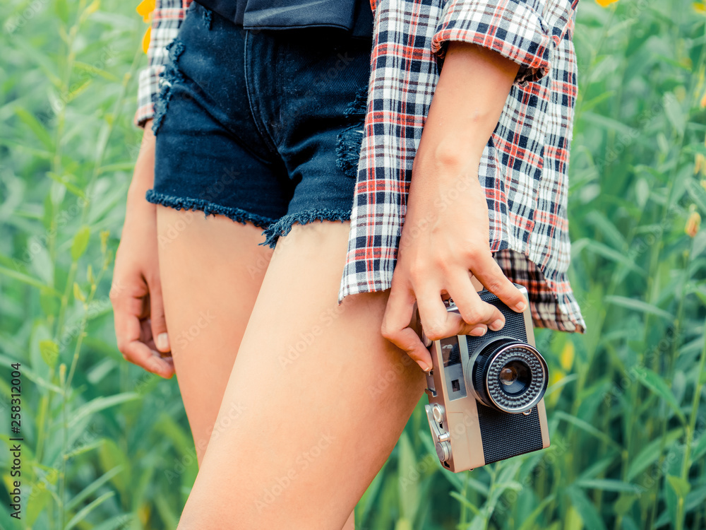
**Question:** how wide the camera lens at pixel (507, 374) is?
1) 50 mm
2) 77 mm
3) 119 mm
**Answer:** 1) 50 mm

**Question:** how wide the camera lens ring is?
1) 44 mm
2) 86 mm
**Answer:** 1) 44 mm

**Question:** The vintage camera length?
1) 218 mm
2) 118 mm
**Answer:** 2) 118 mm

